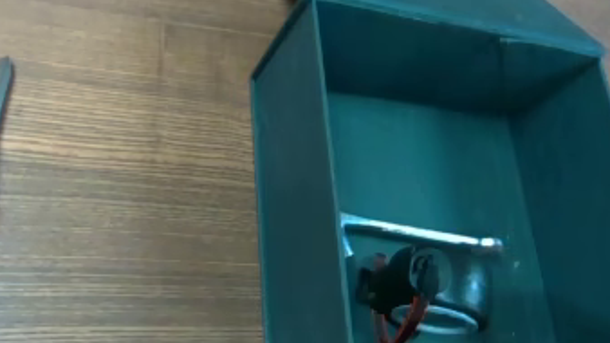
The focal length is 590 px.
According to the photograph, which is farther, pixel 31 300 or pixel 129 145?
pixel 129 145

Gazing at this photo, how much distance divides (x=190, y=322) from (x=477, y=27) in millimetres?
225

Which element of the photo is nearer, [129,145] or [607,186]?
[129,145]

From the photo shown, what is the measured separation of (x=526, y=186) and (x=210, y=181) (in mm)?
222

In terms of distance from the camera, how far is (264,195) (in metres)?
0.32

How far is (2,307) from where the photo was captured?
251mm

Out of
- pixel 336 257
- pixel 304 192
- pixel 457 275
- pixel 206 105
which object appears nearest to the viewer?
pixel 336 257

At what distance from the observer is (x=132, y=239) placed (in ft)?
0.95

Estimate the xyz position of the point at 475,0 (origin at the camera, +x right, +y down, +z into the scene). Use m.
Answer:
(0.099, -0.101, 0.371)

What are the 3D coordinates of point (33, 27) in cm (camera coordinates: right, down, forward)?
(-15.1, -8.0, 31.4)

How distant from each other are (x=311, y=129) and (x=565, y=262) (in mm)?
201

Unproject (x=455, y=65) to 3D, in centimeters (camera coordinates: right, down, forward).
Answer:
(8.9, -6.3, 37.4)

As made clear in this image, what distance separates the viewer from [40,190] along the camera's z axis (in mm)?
280

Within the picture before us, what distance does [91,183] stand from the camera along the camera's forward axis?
11.55 inches

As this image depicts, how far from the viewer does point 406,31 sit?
339 mm

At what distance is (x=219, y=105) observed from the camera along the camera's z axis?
346 millimetres

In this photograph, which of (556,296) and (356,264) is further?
(556,296)

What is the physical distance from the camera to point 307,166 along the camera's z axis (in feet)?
0.93

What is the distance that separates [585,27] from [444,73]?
21.8cm

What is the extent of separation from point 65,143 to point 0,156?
0.109 ft

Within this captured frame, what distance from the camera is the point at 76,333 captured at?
0.857 ft

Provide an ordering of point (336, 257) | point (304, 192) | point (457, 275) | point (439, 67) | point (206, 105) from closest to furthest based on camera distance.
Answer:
1. point (336, 257)
2. point (304, 192)
3. point (457, 275)
4. point (206, 105)
5. point (439, 67)
